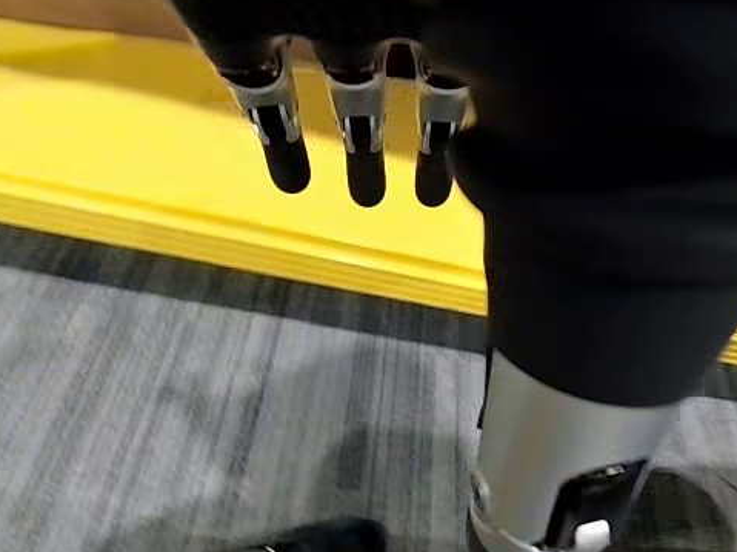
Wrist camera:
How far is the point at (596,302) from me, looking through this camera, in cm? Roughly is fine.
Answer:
Roughly 6 centimetres.
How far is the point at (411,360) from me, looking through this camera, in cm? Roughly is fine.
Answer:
Roughly 60 centimetres.
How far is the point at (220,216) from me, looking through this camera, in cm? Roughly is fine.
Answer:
Roughly 41 centimetres.
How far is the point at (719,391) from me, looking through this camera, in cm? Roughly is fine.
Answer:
Roughly 59 centimetres.
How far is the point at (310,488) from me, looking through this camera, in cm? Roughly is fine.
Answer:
Roughly 50 centimetres.
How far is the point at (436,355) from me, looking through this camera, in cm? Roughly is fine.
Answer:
Roughly 60 centimetres.
